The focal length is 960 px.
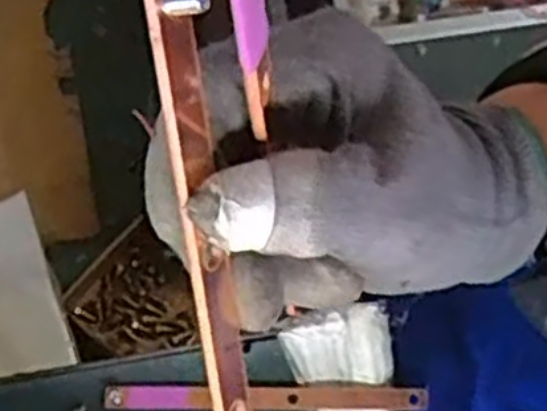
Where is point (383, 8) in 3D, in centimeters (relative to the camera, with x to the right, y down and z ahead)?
(13.1, -23.4, 119.4)

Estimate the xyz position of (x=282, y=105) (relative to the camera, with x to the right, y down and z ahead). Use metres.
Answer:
(0.002, -0.025, 0.243)

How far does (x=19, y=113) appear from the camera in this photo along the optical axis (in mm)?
1420

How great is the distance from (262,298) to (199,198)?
0.035m

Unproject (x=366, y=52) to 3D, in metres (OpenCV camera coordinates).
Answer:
(0.024, -0.040, 0.260)

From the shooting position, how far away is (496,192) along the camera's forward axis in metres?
0.280

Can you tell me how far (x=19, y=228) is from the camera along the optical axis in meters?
1.212

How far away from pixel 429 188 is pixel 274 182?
0.047 metres

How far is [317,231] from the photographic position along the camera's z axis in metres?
0.224

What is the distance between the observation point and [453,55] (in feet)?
3.757

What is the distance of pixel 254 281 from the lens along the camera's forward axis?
0.240 m

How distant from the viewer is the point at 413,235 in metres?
0.245

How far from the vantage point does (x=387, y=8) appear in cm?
119.3

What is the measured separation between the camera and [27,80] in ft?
4.675
